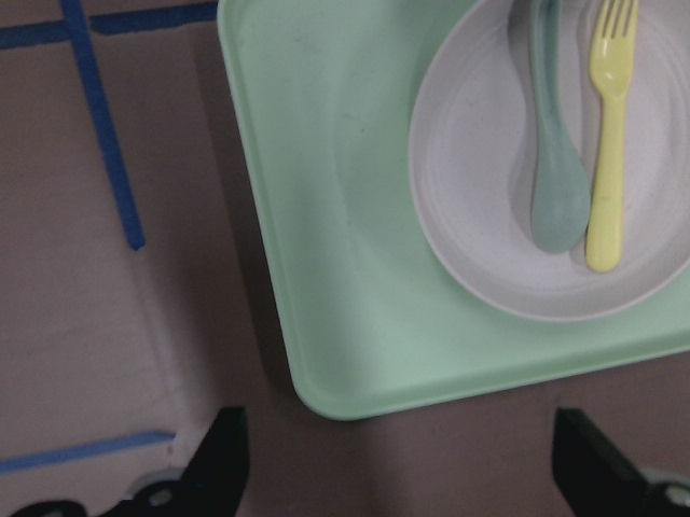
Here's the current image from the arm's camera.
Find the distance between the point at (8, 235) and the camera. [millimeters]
279
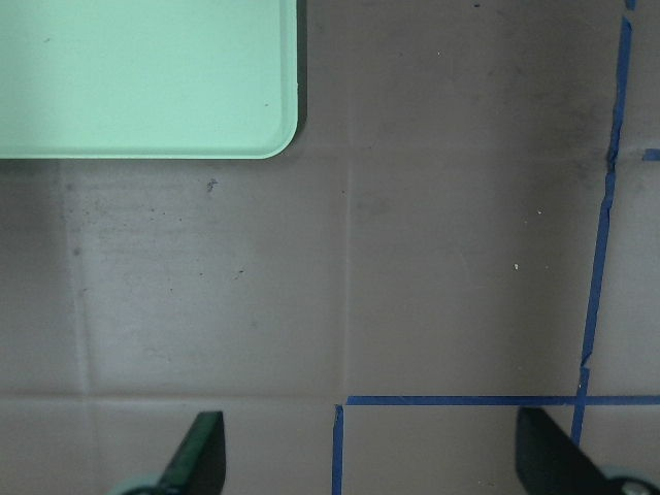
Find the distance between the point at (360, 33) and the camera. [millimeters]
395
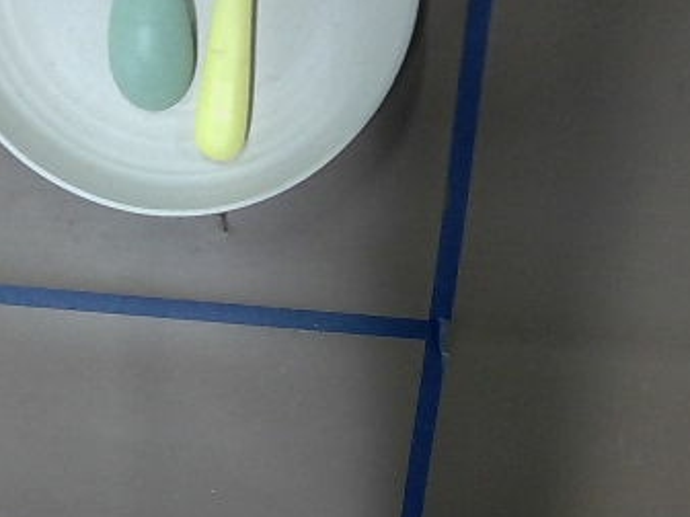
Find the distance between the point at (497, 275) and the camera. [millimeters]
446
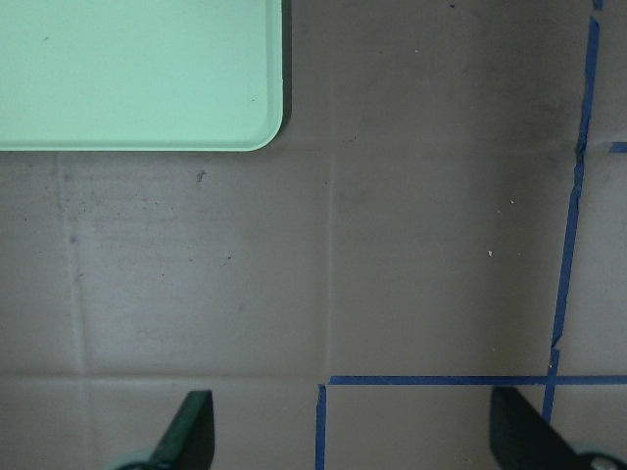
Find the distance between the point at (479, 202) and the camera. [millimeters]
429
